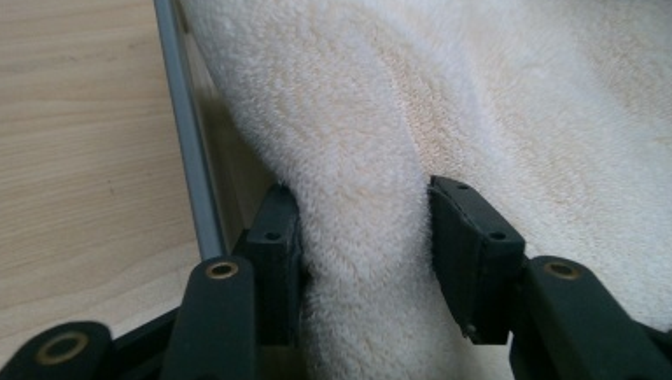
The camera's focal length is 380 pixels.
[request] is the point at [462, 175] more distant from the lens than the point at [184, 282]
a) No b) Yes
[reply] a) No
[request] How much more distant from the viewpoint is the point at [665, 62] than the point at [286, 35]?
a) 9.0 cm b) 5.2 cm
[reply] a) 9.0 cm
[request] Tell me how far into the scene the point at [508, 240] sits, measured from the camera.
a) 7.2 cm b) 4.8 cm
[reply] a) 7.2 cm
